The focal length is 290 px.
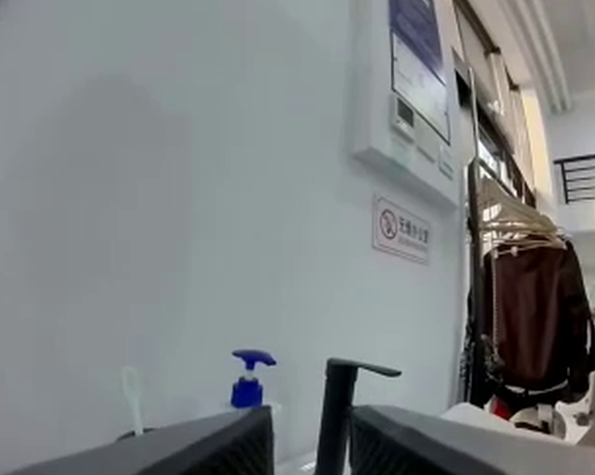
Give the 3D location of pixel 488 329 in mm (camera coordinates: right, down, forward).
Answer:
(936, 439, 1250)

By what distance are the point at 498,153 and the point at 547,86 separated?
3.268 meters

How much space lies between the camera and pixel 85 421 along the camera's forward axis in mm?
247

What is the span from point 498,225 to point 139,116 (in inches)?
46.33

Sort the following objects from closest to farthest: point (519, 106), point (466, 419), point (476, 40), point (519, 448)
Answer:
point (519, 448)
point (466, 419)
point (476, 40)
point (519, 106)

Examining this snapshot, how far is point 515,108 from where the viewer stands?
388.2 centimetres

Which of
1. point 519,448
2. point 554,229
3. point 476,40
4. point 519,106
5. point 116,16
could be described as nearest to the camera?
point 519,448

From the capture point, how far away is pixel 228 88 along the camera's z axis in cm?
41.2

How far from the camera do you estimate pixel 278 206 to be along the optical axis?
454 millimetres

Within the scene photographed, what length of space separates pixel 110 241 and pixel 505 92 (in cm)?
458.3

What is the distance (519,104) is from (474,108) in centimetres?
334.4

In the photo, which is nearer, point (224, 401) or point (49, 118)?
point (49, 118)

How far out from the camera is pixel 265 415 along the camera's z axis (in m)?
0.097

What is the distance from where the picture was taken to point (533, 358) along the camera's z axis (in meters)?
1.028

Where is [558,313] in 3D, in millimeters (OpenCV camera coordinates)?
(1090, 299, 961)

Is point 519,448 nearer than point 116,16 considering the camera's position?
Yes

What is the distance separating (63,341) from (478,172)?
42.81 inches

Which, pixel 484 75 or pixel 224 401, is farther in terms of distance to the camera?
pixel 484 75

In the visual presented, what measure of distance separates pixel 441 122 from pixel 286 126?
54.9 centimetres

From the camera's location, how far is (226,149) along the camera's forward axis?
1.321 feet

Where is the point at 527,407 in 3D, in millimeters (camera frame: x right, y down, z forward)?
(1175, 850, 1126)

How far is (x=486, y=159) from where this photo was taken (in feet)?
7.304

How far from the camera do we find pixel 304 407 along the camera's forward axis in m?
0.432
